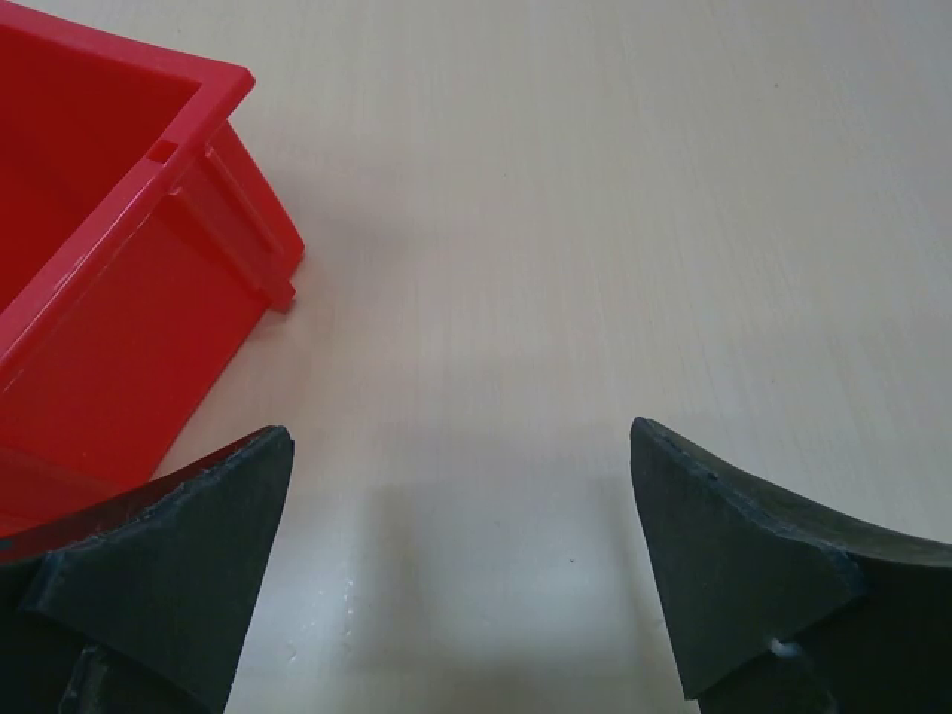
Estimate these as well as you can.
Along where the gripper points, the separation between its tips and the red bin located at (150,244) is 5 cm.
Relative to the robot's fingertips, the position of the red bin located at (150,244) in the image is higher.
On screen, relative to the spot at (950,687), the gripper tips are higher.
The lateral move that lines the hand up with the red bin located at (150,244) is 9 cm left.
